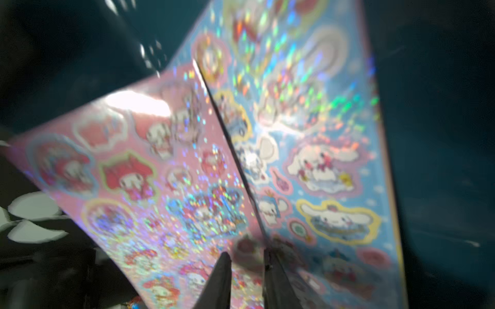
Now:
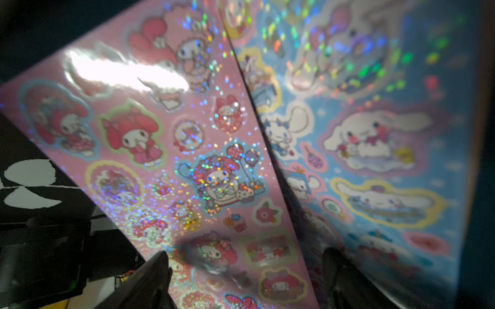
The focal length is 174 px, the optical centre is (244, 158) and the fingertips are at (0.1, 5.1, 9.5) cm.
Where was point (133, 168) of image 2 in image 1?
[127, 204]
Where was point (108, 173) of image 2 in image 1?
[104, 209]
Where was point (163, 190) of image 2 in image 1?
[154, 224]
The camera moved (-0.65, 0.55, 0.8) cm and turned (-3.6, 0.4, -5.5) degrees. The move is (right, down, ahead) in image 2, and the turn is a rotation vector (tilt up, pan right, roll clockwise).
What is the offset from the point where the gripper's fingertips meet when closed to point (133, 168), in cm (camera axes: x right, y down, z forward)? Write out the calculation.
Same point in image 1: (127, 204)
Lens distortion: small, but non-square pixels can throw off triangulation
Depth: about 7.8 cm
Right of the camera = (x - centre x) * depth / focal length = (133 - 244) * 7.8 / 174 = -5.0 cm
Down from the camera = (y - centre y) * depth / focal length = (168 - 158) * 7.8 / 174 = 0.4 cm
From the fingertips = (right, down, depth) - fingertips = (-5.0, 0.4, 7.8) - (0.1, 5.1, 9.5) = (-5.1, -4.7, -1.7) cm
Between the fingers? no
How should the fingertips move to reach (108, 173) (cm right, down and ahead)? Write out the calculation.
Same point in image 1: (104, 209)
Lens distortion: small, but non-square pixels can throw off triangulation
Depth: about 7.9 cm
Right of the camera = (x - centre x) * depth / focal length = (108 - 244) * 7.9 / 174 = -6.2 cm
Down from the camera = (y - centre y) * depth / focal length = (173 - 158) * 7.9 / 174 = 0.7 cm
From the fingertips = (right, down, depth) - fingertips = (-6.2, 0.7, 7.9) - (0.1, 5.1, 9.5) = (-6.3, -4.4, -1.6) cm
Between the fingers? no
